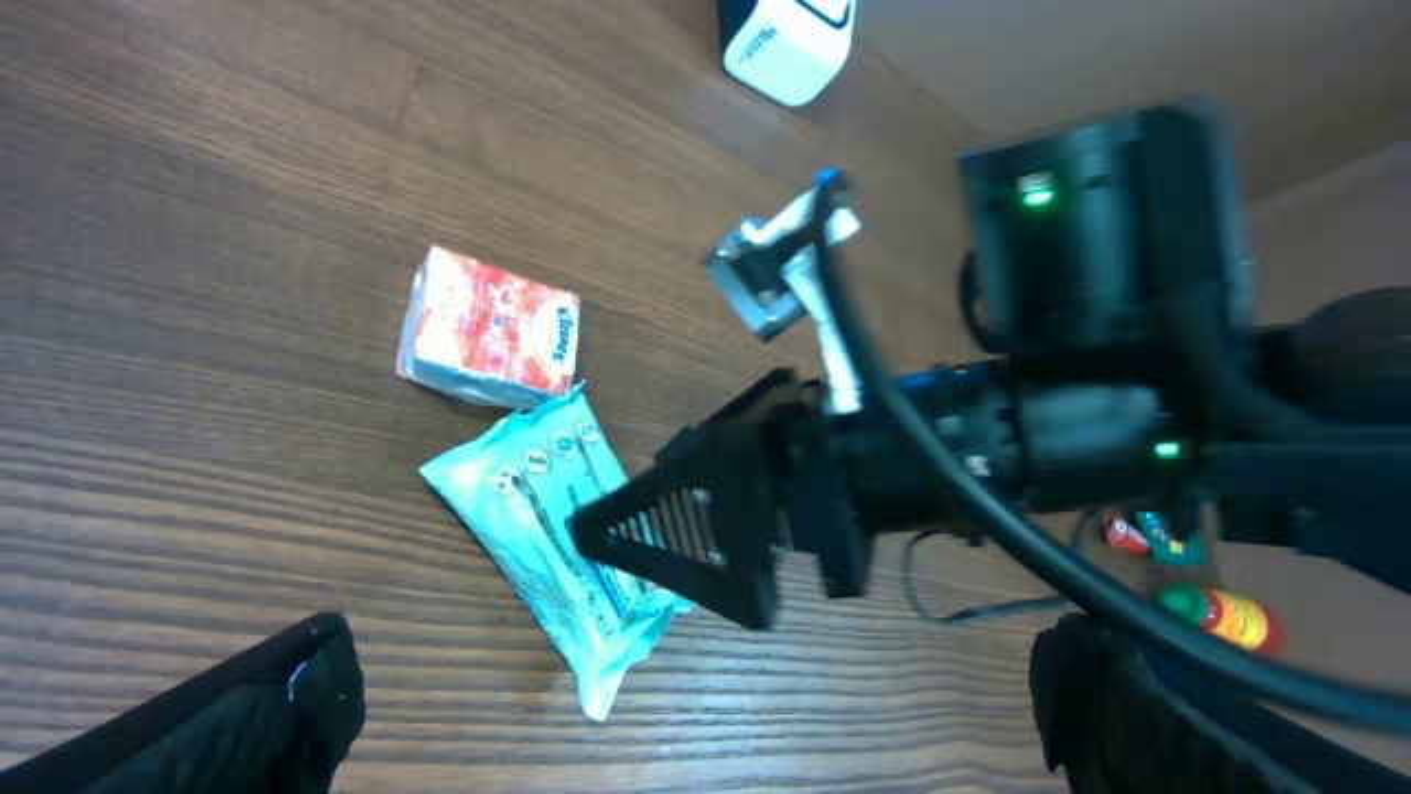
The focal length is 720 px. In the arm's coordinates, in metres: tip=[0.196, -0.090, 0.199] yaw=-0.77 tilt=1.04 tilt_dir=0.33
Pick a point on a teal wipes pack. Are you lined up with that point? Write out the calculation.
Teal wipes pack: at (536, 466)
Spot straight below the gripper: (330, 686)
Error right in the image ≈ 0.056 m
Error up in the image ≈ 0.085 m
Image right, in the arm's axes = (cos(yaw), sin(yaw)) = (cos(-0.77), sin(-0.77)) = (0.718, -0.696)
Image up, in the arm's axes = (-sin(yaw), cos(yaw)) = (0.696, 0.718)
Move = error right · image right + error up · image up = 0.056 · (0.718, -0.696) + 0.085 · (0.696, 0.718) = (0.099, 0.022) m
Target = tip + move = (0.196, -0.090) + (0.099, 0.022) = (0.295, -0.068) m
Length of the move = √(0.099² + 0.022²) = 0.101 m
Lined up (within 0.02 m)? 0.101 ≥ 0.02, so no
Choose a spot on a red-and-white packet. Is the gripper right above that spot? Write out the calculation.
Red-and-white packet: at (488, 351)
Spot straight below the gripper: (330, 686)
Error right in the image ≈ 0.030 m
Error up in the image ≈ 0.131 m
Image right, in the arm's axes = (cos(yaw), sin(yaw)) = (cos(-0.77), sin(-0.77)) = (0.718, -0.696)
Image up, in the arm's axes = (-sin(yaw), cos(yaw)) = (0.696, 0.718)
Move = error right · image right + error up · image up = 0.030 · (0.718, -0.696) + 0.131 · (0.696, 0.718) = (0.113, 0.073) m
Target = tip + move = (0.196, -0.090) + (0.113, 0.073) = (0.309, -0.017) m
Length of the move = √(0.113² + 0.073²) = 0.135 m
Lined up (within 0.02 m)? 0.135 ≥ 0.02, so no
